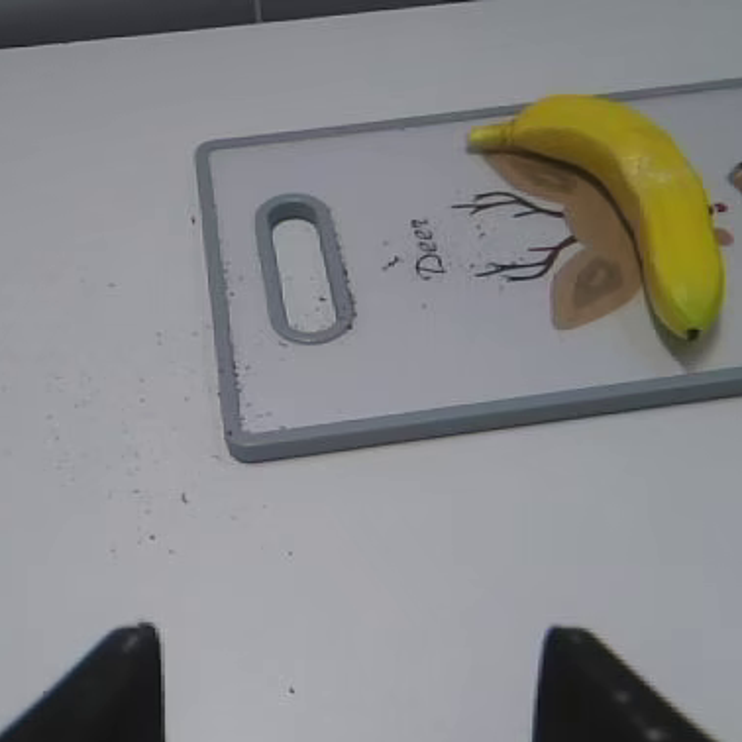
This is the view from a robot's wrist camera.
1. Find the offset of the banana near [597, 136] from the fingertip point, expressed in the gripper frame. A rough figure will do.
Shift 130 millimetres right, 47 millimetres up and 411 millimetres forward.
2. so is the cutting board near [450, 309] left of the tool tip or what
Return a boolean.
false
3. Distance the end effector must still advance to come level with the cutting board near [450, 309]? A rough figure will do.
Around 357 millimetres forward.
